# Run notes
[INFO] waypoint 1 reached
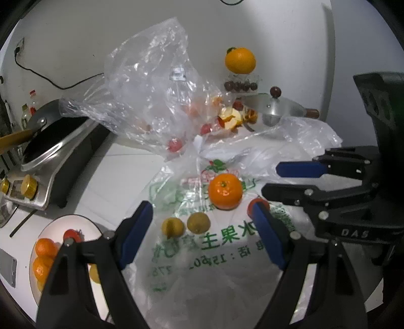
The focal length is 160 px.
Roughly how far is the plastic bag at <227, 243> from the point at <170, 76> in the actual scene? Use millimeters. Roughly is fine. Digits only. 295
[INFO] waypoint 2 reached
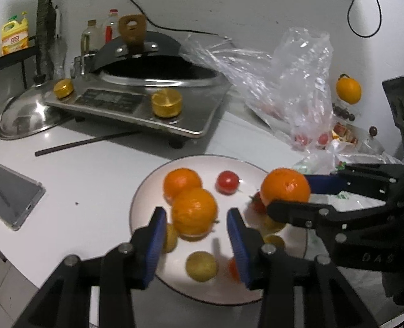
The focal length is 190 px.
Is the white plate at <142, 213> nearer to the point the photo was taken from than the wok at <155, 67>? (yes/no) Yes.
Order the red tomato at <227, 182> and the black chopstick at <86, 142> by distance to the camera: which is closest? red tomato
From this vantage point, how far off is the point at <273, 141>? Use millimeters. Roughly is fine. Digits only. 378
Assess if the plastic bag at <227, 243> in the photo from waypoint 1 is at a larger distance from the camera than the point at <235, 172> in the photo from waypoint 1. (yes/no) No.
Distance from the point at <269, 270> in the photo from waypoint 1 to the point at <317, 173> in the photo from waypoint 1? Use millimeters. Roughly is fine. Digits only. 114
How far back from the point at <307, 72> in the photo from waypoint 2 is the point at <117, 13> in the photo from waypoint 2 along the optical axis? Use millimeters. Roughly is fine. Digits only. 152
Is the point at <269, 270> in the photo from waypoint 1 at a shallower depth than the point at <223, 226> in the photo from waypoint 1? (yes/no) Yes.
